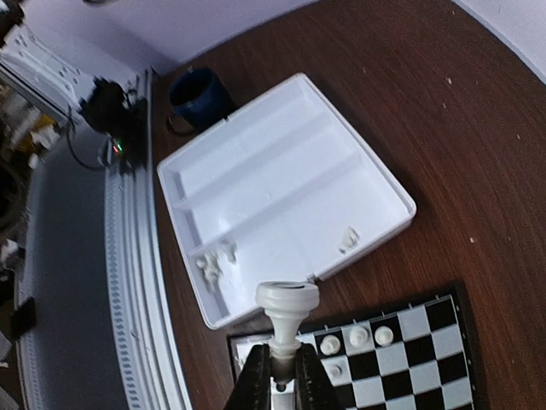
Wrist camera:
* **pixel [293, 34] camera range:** 52 centimeters
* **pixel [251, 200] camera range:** 40 centimeters
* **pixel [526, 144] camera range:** 30 centimeters
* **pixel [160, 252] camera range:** 43 centimeters
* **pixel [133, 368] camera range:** 36 centimeters
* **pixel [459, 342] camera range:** 24 centimeters
